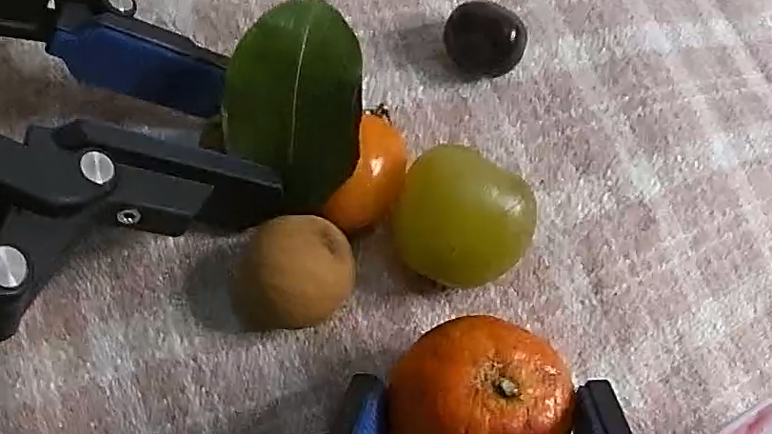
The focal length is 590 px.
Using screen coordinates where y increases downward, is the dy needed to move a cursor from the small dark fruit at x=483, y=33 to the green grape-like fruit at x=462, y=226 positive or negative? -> positive
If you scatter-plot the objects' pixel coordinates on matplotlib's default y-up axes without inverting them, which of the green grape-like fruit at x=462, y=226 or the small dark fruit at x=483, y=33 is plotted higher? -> the green grape-like fruit
